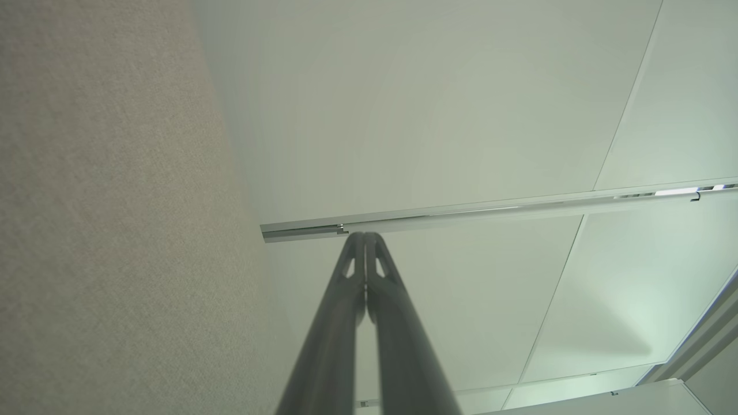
**Question:** Can you tell if the spot at pixel 452,108 is more than 130 centimeters away from the camera? Yes or no?
**Answer:** No.

**Question:** At what distance from the camera does the spot at pixel 515,14 appear?
**Answer:** 57.5 centimeters.

**Question:** Has the spot at pixel 248,27 got more than 42 centimeters of space between it and the camera? Yes or no?
**Answer:** Yes.

**Question:** What depth would a depth sensor at the camera report for the spot at pixel 146,257?
**Answer:** 19.4 centimeters.

**Question:** Along the viewing direction, how far away is the spot at pixel 576,228?
**Answer:** 88.3 centimeters.

**Question:** is the spot at pixel 123,349 closer than 10 centimeters to the camera
Yes or no?
**Answer:** No.

**Question:** How far is the spot at pixel 576,228 to the spot at pixel 515,14?
**Answer:** 65.6 centimeters.

**Question:** Estimate the distance between the camera and the spot at pixel 368,127.
**Answer:** 67.8 centimeters.

